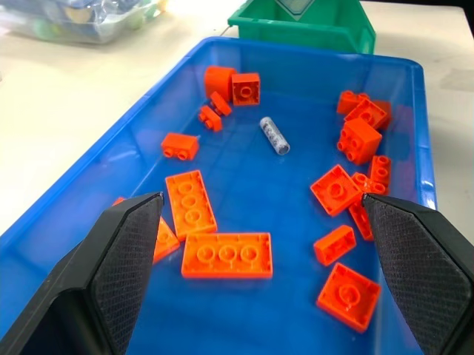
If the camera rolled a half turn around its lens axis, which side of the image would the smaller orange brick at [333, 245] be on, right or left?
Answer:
Left
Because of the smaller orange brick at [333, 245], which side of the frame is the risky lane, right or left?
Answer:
Right
